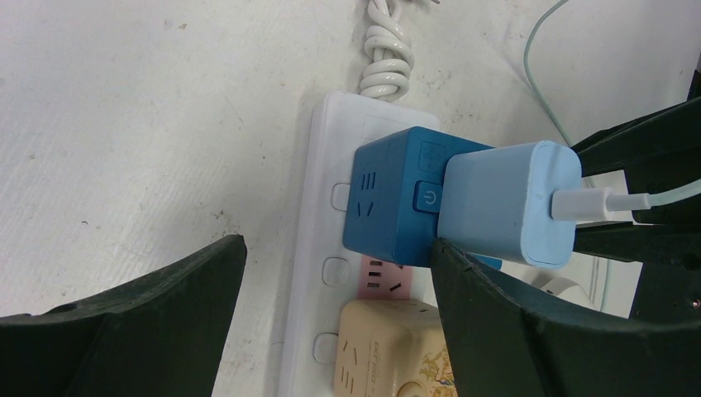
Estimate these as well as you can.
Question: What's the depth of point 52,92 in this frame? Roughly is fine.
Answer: 7 inches.

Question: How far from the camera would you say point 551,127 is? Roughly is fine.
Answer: Estimated at 12 inches.

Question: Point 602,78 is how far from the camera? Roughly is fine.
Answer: 12 inches or so.

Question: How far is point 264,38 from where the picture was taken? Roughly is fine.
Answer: It's roughly 9 inches from the lens.

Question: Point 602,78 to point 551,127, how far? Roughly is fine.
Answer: About 3 inches apart.

